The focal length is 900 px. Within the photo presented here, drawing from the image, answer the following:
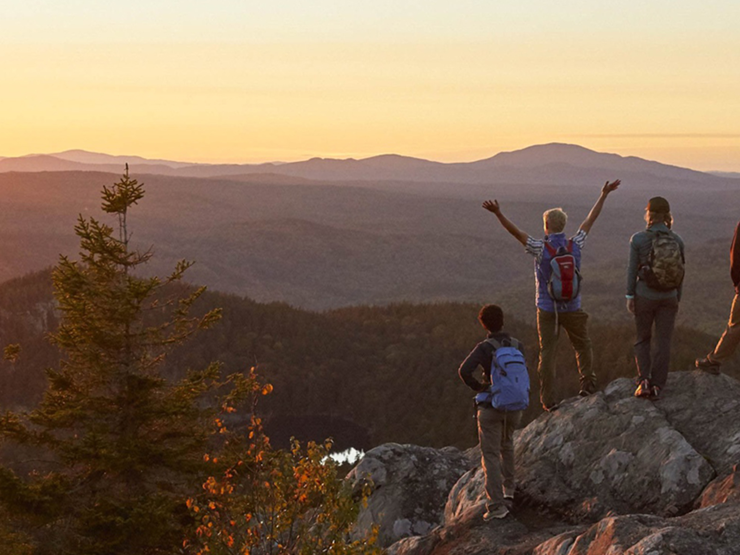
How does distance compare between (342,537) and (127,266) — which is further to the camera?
(127,266)

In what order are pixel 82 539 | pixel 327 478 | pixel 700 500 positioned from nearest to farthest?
pixel 327 478
pixel 700 500
pixel 82 539

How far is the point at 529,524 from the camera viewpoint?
12.8m

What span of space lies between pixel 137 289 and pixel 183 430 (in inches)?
125

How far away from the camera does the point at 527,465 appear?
1403cm

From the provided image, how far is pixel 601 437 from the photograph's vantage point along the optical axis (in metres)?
13.6

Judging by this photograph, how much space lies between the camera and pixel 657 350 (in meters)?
13.7

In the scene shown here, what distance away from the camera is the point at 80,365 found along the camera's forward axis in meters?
16.8

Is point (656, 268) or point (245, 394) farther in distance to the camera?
point (245, 394)

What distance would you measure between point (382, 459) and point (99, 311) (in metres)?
5.99

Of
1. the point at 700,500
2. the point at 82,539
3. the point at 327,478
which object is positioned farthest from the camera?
the point at 82,539

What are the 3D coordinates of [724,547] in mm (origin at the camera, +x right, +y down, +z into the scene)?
(3431, 2644, 9322)

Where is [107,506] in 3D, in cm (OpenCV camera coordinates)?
(-465, 408, 1543)

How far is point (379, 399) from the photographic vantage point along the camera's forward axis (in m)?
72.4

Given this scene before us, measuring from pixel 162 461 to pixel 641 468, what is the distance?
8.48m

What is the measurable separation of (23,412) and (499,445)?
10.5 m

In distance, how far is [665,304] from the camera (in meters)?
13.3

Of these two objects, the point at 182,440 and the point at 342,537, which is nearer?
the point at 342,537

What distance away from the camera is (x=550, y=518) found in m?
12.9

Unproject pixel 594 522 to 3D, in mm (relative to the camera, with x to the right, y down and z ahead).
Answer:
(2954, 3274, 12482)

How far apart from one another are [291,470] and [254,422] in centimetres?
108

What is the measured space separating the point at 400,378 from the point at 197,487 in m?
57.5

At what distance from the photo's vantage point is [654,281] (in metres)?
13.1
